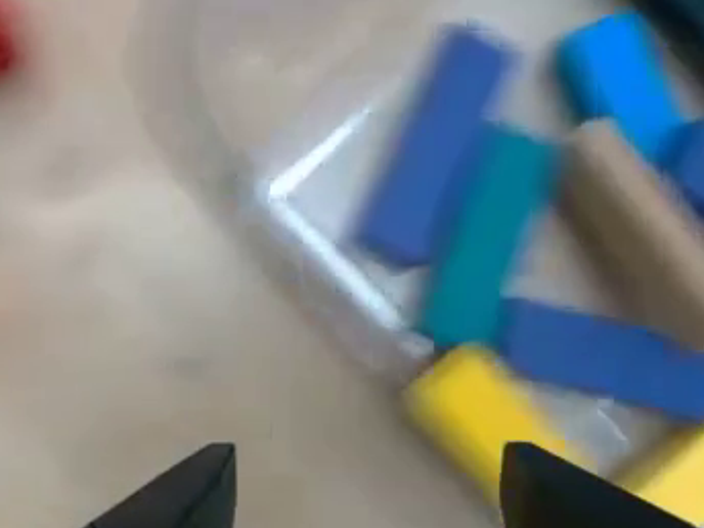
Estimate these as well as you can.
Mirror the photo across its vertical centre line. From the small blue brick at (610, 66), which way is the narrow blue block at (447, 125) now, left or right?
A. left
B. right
B

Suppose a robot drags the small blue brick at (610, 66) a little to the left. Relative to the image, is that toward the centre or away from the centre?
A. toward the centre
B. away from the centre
A

